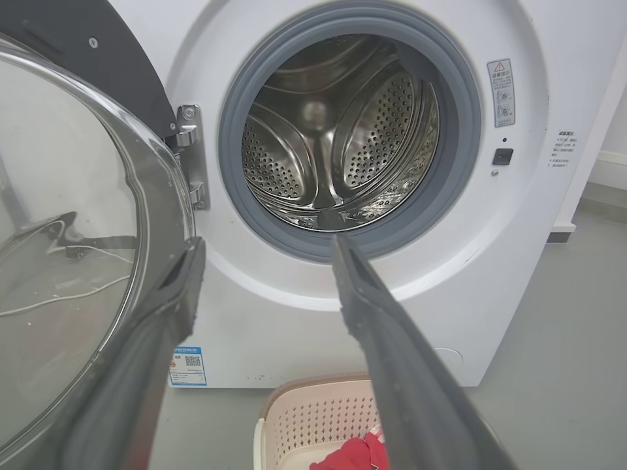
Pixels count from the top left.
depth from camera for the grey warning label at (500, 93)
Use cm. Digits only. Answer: 41
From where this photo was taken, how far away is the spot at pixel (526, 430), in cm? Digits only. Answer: 63
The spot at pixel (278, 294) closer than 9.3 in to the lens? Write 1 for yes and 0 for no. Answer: 0
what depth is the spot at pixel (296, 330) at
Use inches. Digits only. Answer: 22
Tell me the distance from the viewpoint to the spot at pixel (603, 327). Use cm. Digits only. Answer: 89
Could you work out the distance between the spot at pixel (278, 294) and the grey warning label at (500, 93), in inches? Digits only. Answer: 16
